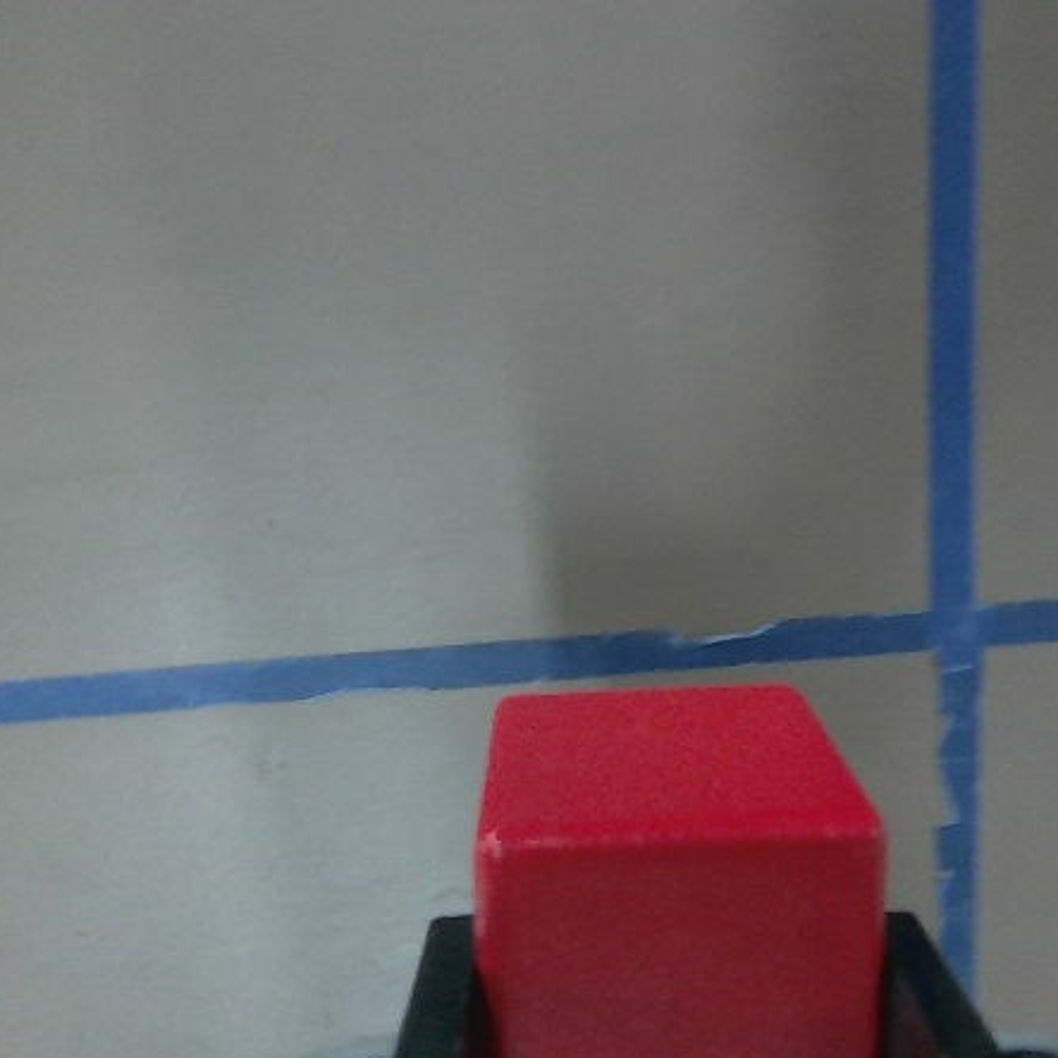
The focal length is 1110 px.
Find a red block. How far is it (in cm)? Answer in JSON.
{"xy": [681, 849], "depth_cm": 13.1}
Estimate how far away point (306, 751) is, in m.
0.26
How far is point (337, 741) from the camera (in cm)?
25.6
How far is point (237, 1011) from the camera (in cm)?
27.0
